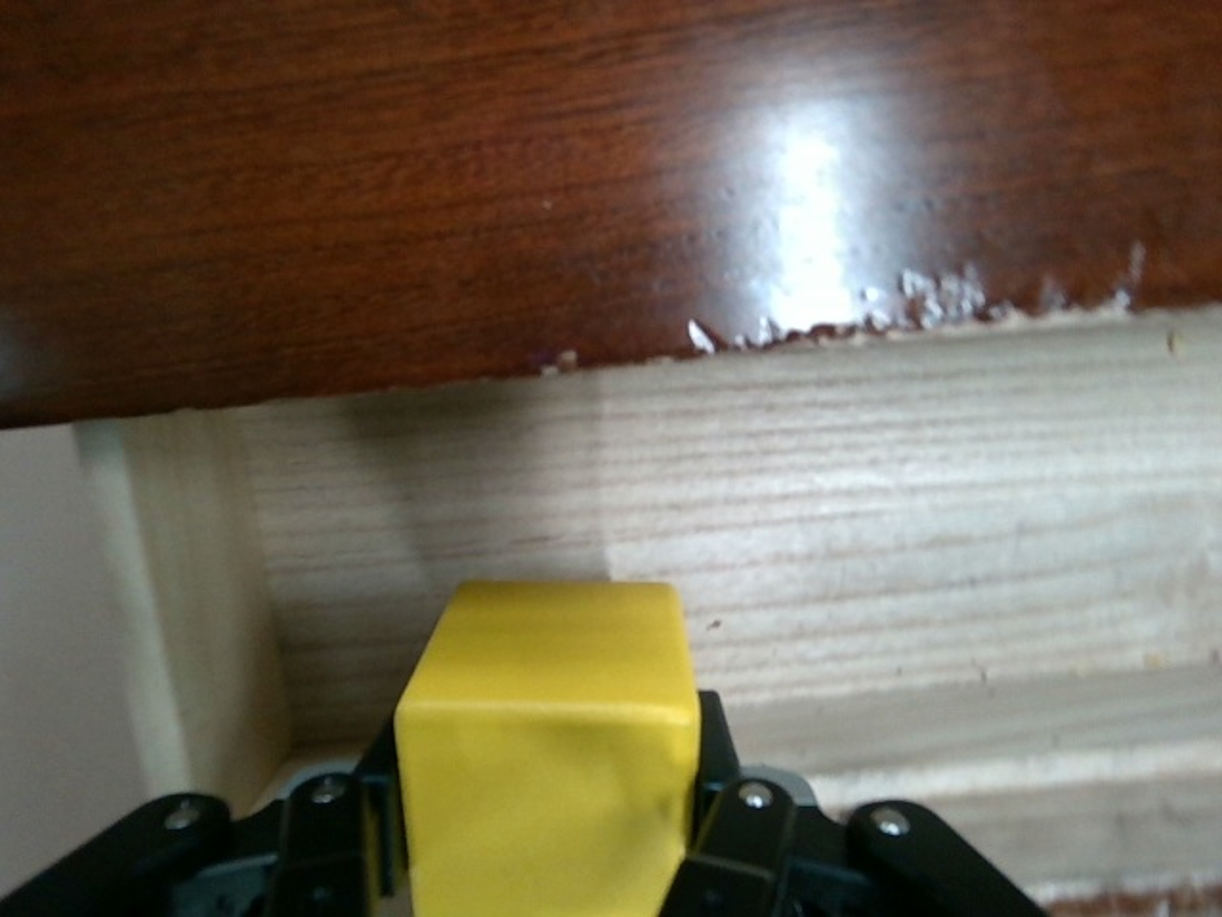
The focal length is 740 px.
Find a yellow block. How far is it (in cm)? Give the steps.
Pixel: (548, 711)
Endpoints: (400, 749), (697, 749)
Size in pixels = 697 - 400 = 297 px
Actual size ≈ 5.0 cm
Depth = focal length · actual size / size in pixels = 740 · 5.0 / 297 = 12.5 cm
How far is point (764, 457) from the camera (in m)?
0.207
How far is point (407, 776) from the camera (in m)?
0.124
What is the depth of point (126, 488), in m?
0.155
